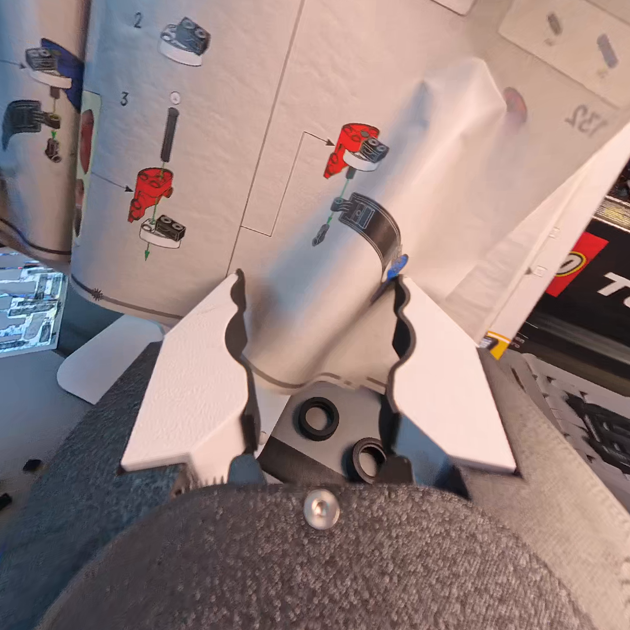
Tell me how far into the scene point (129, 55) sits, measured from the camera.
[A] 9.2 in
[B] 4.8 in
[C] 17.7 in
[B]
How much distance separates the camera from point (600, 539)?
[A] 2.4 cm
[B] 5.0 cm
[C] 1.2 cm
[B]
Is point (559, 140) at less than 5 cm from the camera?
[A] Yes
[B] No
[B]
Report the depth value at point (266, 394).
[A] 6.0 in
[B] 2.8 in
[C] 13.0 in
[C]
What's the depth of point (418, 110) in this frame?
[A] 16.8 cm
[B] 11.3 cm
[B]
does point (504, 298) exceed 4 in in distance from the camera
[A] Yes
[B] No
[A]
